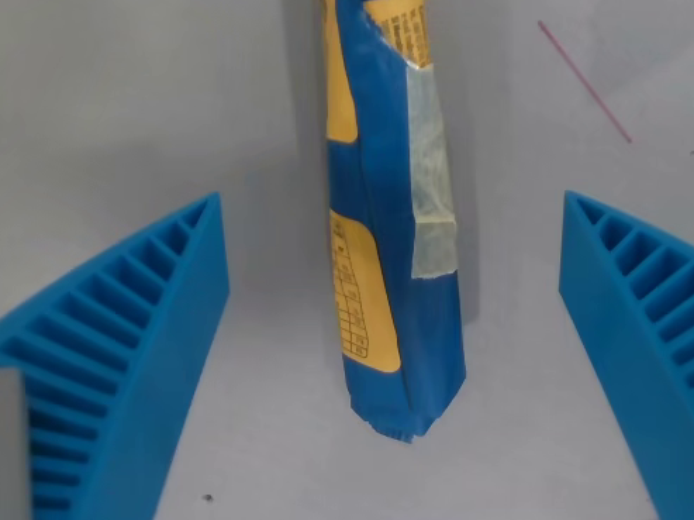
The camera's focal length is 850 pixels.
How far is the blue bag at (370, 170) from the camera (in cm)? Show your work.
Physical span: about 3.3 cm
Edge pixels: (329, 174), (446, 164)
Apparent span = sqrt((446 - 329)^2 + (174 - 164)^2) = 117 px
Distance from the camera = focal length * physical span / apparent span = 850 * 3.3 / 117 = 24.0 cm
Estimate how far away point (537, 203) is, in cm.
25.6
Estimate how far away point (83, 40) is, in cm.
23.4
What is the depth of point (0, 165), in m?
0.249
